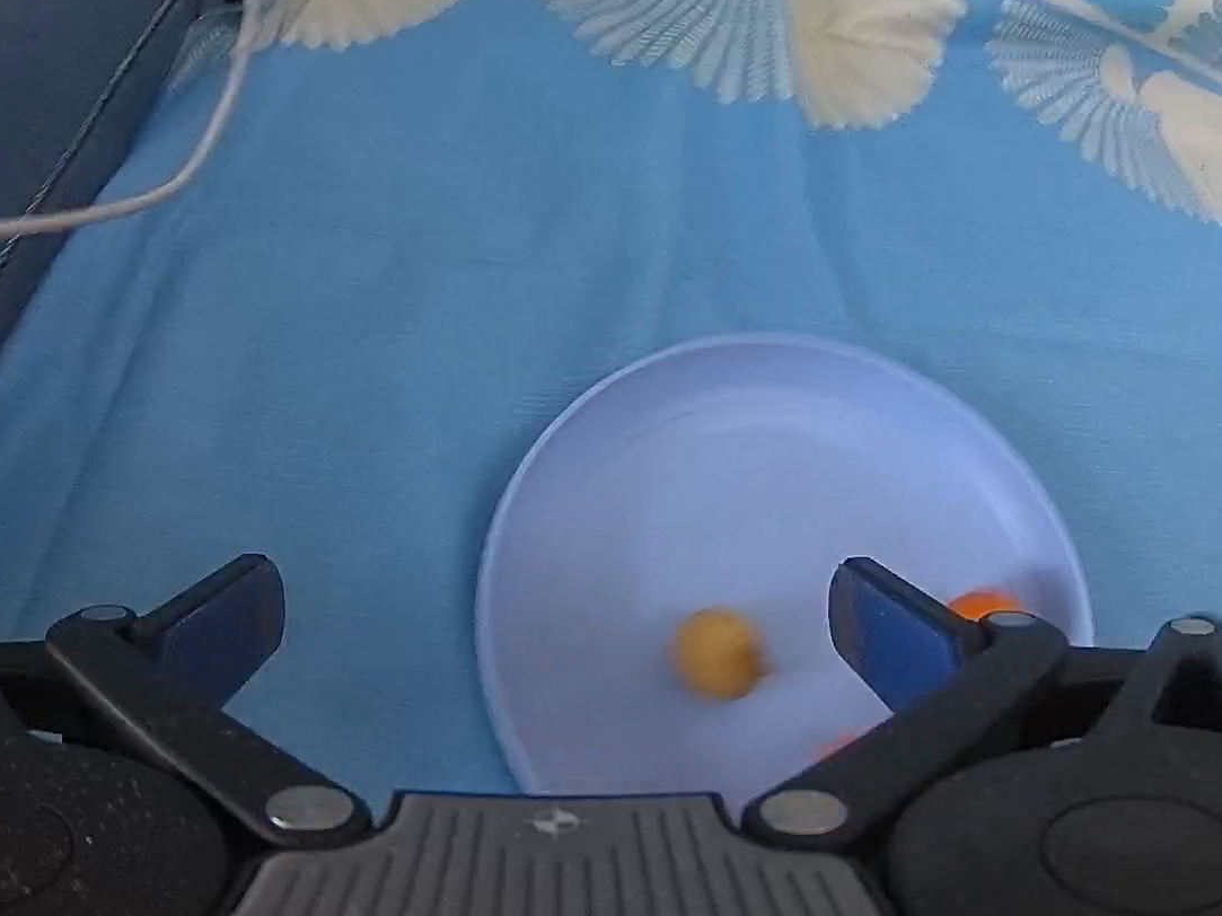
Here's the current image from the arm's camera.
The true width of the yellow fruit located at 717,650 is 2.5 cm.
